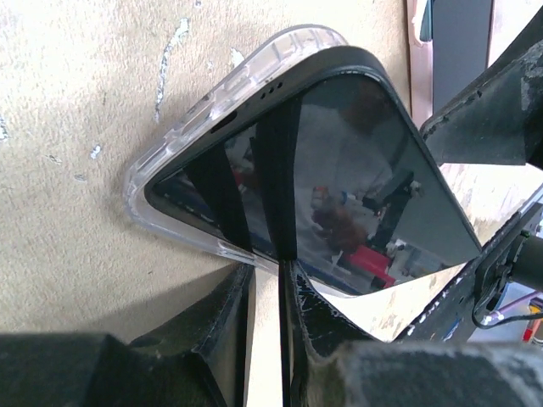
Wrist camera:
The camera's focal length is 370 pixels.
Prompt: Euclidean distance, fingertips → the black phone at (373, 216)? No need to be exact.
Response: 2in

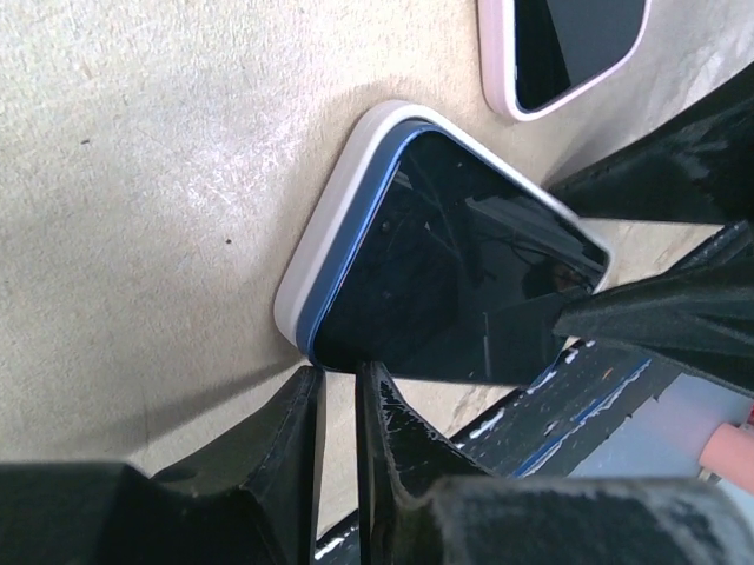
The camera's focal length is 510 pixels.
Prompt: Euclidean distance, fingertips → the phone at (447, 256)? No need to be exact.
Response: 2in

